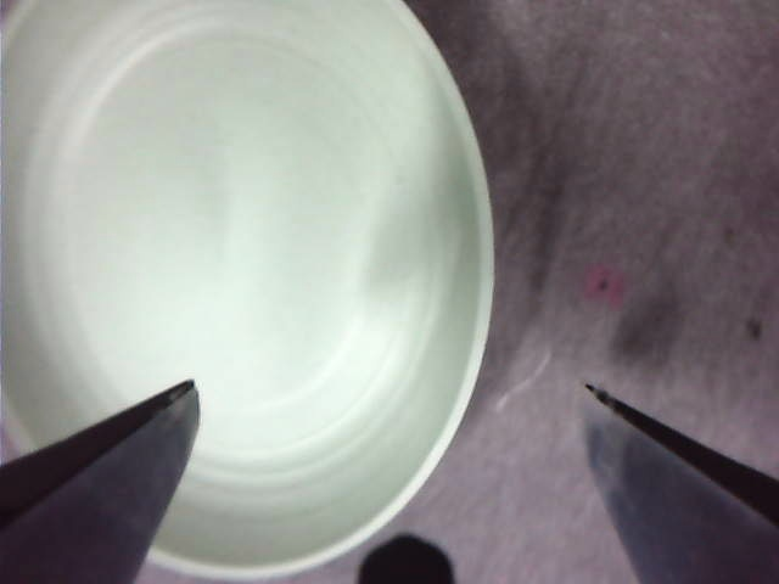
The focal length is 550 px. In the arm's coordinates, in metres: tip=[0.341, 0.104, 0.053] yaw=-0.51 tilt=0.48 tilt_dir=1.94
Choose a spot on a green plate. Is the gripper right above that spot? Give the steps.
Green plate: at (245, 243)
Spot straight below the gripper: (444, 365)
Error right in the picture ~ -0.073 m
Error up in the picture ~ 0.037 m
Picture right, in the arm's axes = (cos(yaw), sin(yaw)) = (cos(-0.51), sin(-0.51)) = (0.873, -0.488)
Picture up, in the arm's axes = (-sin(yaw), cos(yaw)) = (0.488, 0.873)
Move = error right * picture right + error up * picture up = -0.073 * (0.873, -0.488) + 0.037 * (0.488, 0.873) = (-0.046, 0.068) m
Goal = tip + move = (0.341, 0.104) + (-0.046, 0.068) = (0.295, 0.172) m
Distance to move = sqrt((-0.046)**2 + 0.068**2) = 0.082 m
Lined up (within 0.02 m)? 0.082 >= 0.02, so no
